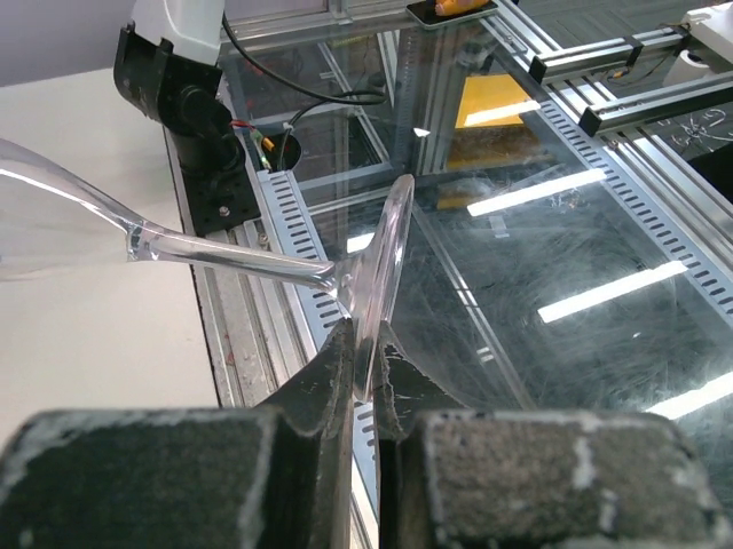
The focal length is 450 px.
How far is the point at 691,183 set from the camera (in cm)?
53.0

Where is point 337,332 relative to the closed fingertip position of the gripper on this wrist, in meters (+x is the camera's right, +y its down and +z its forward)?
(-0.007, -0.002, -0.020)

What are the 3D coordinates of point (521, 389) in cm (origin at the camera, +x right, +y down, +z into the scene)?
(13.1, 9.8, 38.3)

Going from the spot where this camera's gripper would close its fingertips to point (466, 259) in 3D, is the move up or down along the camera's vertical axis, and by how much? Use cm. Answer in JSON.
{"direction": "up", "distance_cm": 3.5}

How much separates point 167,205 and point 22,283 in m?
0.155

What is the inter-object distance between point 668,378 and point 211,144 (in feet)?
1.602

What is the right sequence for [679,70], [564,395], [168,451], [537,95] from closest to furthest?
[168,451]
[564,395]
[537,95]
[679,70]

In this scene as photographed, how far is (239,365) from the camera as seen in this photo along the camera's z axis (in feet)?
1.275

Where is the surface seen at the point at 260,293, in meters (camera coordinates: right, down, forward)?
(-0.105, 0.017, 0.429)

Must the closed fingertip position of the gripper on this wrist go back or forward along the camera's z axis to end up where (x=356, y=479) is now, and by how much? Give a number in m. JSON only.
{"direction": "forward", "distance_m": 0.190}

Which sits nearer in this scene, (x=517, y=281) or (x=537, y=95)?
(x=517, y=281)

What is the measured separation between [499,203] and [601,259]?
0.122 meters

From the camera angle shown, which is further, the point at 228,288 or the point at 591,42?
the point at 591,42

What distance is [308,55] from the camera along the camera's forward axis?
65.1 cm

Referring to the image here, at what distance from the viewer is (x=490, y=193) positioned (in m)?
0.510

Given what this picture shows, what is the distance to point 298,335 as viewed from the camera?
15.95 inches

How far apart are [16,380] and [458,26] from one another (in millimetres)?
740

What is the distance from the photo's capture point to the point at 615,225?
1.607 ft

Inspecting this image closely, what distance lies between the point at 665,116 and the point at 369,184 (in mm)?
427

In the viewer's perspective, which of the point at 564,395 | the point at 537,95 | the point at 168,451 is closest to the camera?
the point at 168,451

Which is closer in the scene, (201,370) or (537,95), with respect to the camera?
(201,370)

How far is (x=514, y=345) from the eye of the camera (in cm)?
40.5

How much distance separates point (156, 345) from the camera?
39.6cm

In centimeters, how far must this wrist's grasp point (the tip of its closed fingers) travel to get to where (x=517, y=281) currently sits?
33.0

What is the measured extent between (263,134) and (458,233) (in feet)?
0.892

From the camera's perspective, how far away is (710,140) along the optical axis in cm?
58.2

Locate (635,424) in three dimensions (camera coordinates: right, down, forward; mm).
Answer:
(20, 11, 34)
